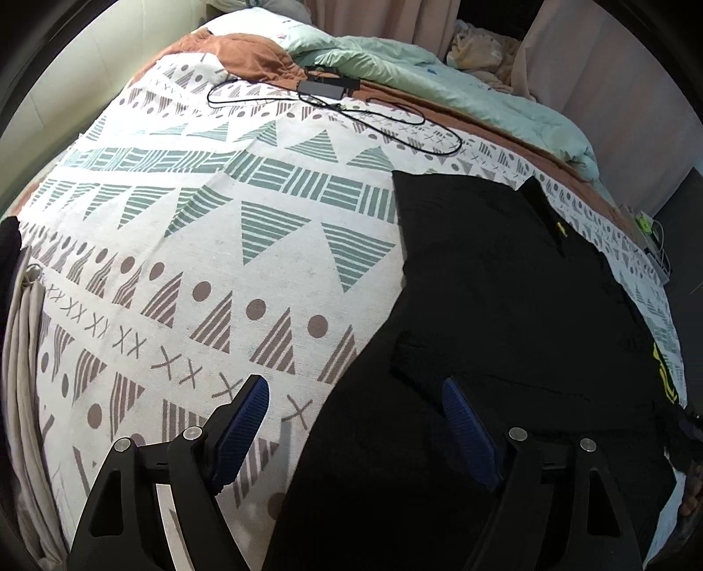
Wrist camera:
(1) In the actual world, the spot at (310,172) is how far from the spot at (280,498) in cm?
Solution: ~30.7 cm
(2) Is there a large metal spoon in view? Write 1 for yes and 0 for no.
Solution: 0
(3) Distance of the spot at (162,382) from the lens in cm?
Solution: ~13.8 cm
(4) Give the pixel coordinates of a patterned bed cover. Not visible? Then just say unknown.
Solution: (220,264)
